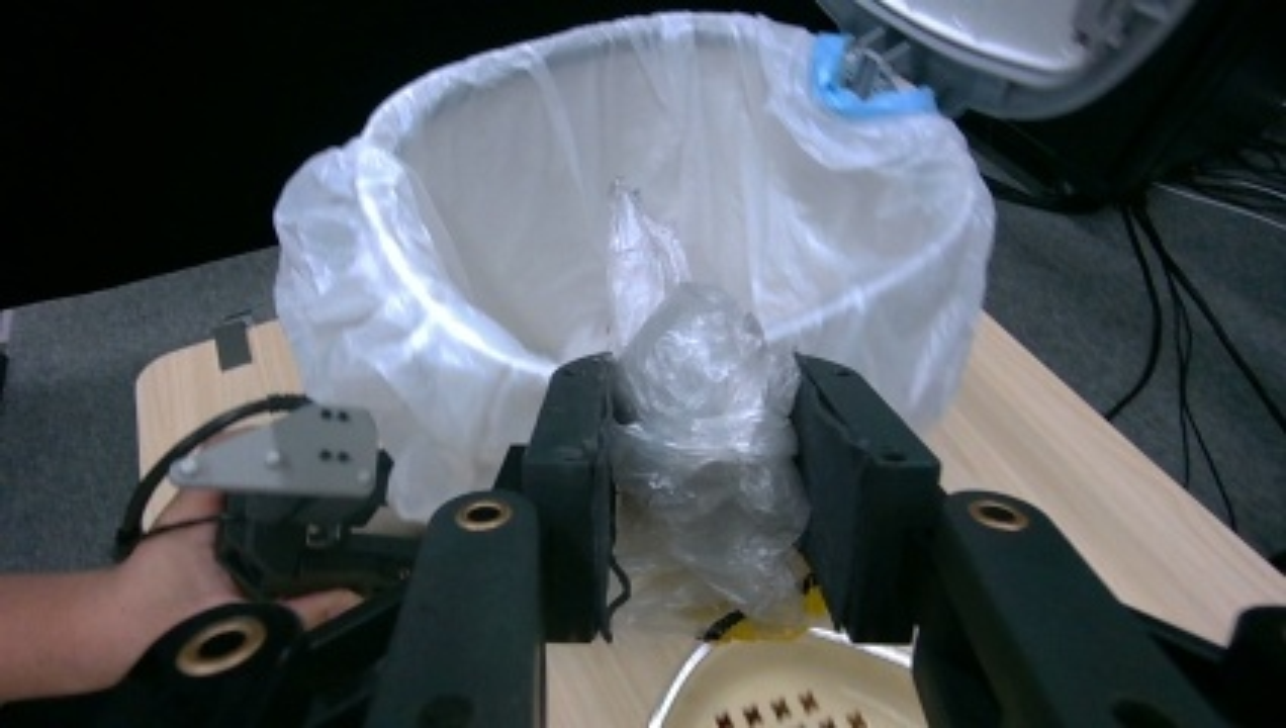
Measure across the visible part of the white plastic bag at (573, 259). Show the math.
Physical size: about 26.0 cm
Endpoints: (281, 313), (982, 184)
Apparent size = sqrt((982 - 281)^2 + (313 - 184)^2) = 713 px
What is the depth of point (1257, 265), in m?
1.502
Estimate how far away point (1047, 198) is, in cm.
159.3
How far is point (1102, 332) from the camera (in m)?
1.368
